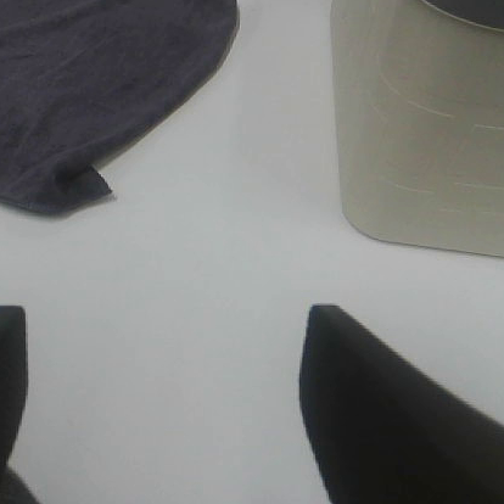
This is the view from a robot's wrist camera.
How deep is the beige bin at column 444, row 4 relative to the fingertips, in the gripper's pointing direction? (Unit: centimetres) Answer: About 19.9 cm, forward only.
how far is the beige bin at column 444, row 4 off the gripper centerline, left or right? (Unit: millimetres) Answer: Just about 136 mm right.
